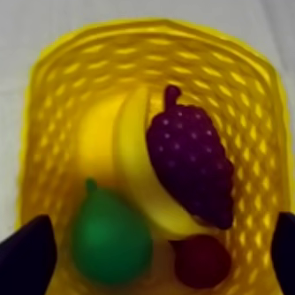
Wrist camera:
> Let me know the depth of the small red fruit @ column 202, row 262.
Approximately 25.8 centimetres.
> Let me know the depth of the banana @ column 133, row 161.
Approximately 27.7 centimetres.
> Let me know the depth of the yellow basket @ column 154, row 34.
Approximately 24.6 centimetres.
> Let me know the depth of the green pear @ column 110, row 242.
Approximately 23.4 centimetres.
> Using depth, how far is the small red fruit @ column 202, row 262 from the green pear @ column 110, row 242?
My estimate is 7.4 centimetres.
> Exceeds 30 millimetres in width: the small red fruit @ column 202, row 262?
Yes
